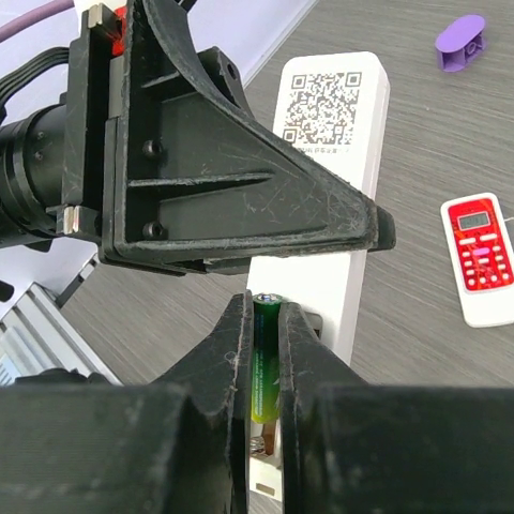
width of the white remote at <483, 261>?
about 5.4 centimetres
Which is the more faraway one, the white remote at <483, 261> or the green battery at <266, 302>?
the white remote
